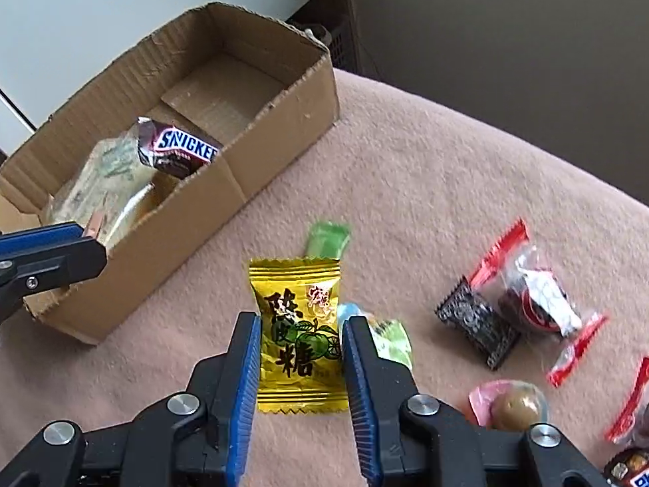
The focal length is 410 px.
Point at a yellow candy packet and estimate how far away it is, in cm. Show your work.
Location: (296, 293)
Edge pixels: (293, 258), (303, 412)
Span in the image = √((303 − 293)² + (412 − 258)²) = 154 px
Real span ≈ 4.7 cm
Depth = focal length × real span / span in the image = 410 × 4.7 / 154 = 12.5 cm
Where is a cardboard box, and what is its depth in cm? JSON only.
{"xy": [237, 77], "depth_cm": 34.5}
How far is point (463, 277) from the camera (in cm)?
21.4
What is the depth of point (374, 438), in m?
0.072
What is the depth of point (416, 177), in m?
0.264
